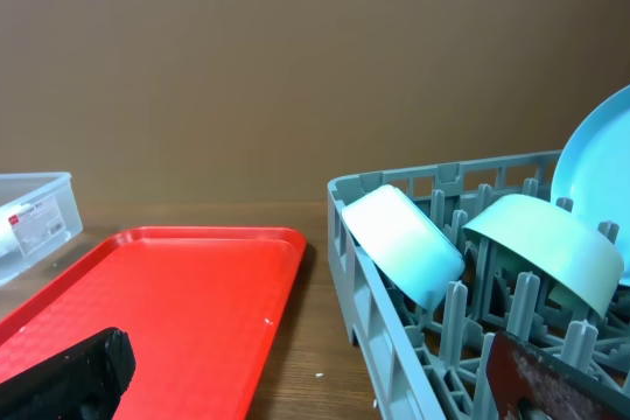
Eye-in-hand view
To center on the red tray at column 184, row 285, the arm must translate left.
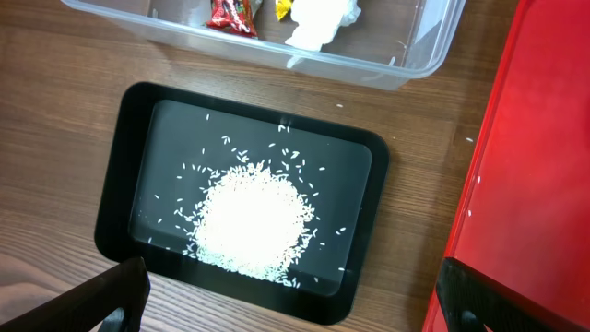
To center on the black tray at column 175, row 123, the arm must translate left.
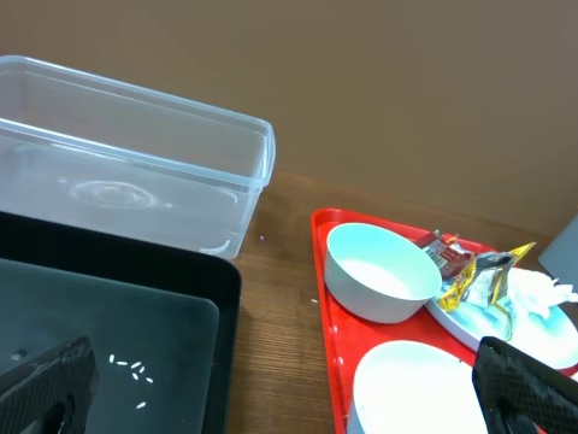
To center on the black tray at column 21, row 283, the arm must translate left.
